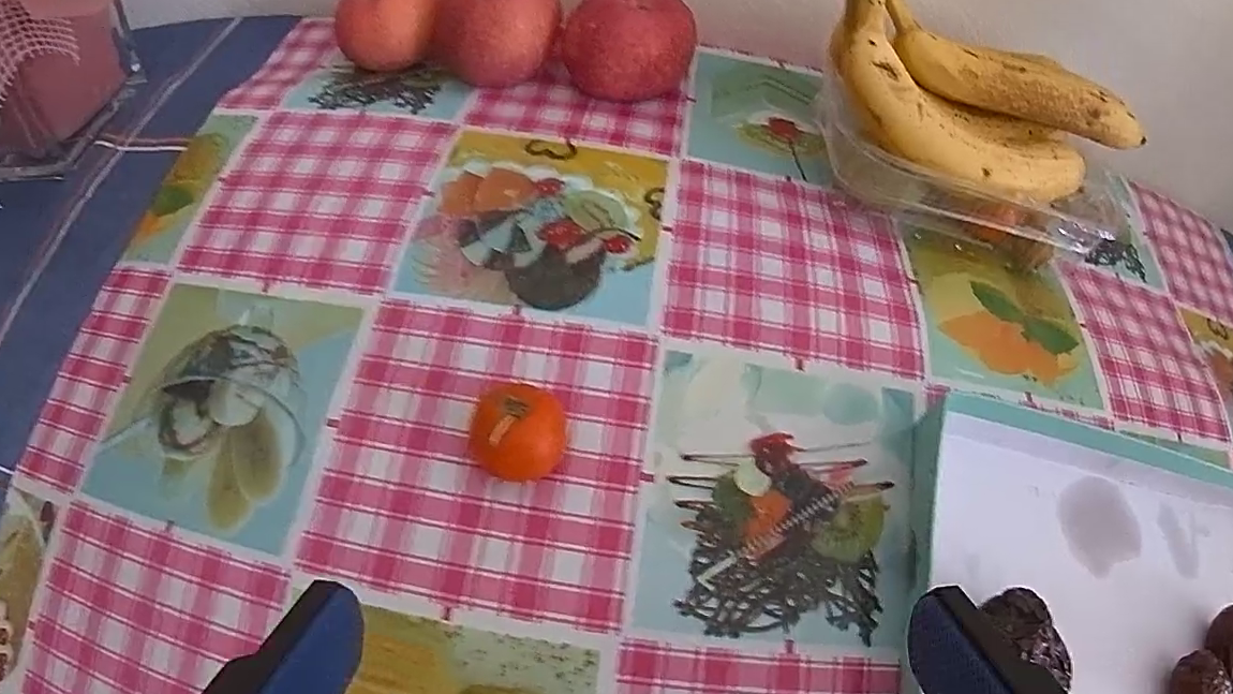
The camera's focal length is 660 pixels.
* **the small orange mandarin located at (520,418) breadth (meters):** 0.033
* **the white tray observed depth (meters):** 0.243
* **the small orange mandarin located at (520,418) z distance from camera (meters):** 0.217
